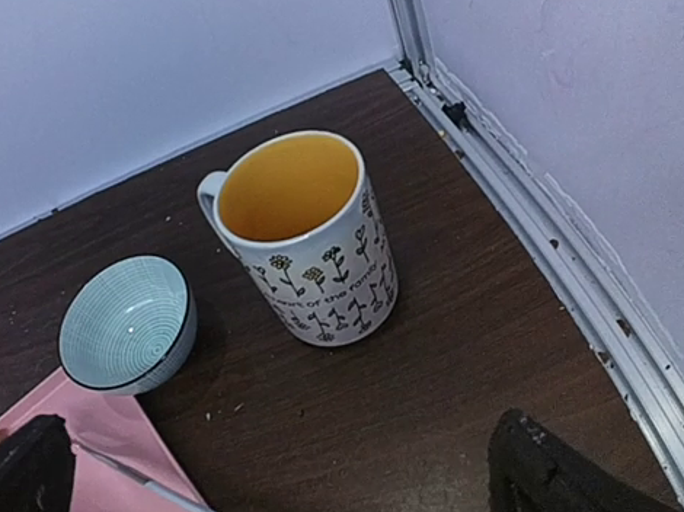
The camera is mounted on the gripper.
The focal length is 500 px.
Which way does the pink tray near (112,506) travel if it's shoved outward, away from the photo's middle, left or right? Left
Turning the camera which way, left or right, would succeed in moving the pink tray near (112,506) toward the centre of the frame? Left
